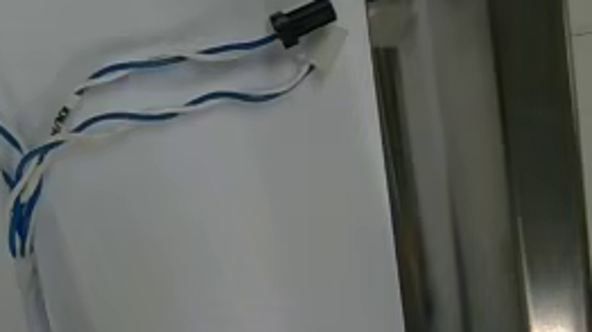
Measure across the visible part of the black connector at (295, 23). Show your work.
True span: about 1.1 cm
Edges: (276, 33), (330, 6)
Span in the image = sqrt((330 - 276)^2 + (33 - 6)^2) = 60 px
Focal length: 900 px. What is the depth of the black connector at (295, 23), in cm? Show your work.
Distance from the camera = focal length * true span / span in the image = 900 * 1.1 / 60 = 16.5 cm
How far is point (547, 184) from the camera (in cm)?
13.8
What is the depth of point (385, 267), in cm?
17.1
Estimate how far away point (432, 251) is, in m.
0.166
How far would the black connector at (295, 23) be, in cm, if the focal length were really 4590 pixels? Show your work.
Distance from the camera = focal length * true span / span in the image = 4590 * 1.1 / 60 = 84.2 cm
